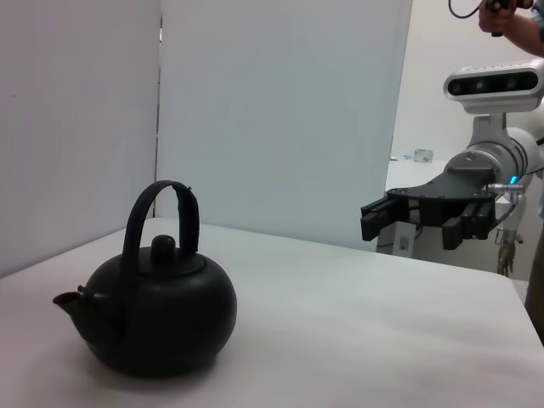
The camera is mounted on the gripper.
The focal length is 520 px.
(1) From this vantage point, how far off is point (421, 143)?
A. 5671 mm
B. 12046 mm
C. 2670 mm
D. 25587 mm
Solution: C
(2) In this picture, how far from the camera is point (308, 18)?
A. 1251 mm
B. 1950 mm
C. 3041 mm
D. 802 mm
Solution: D
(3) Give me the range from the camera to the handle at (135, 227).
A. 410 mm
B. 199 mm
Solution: A
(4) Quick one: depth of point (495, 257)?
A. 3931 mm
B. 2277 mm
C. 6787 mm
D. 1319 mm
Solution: B
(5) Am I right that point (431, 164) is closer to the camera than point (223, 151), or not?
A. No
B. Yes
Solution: A
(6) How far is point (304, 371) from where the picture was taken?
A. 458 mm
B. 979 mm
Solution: A
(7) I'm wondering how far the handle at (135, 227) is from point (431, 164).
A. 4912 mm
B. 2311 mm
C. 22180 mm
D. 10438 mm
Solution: B
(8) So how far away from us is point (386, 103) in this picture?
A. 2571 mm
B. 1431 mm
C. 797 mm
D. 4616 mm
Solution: C
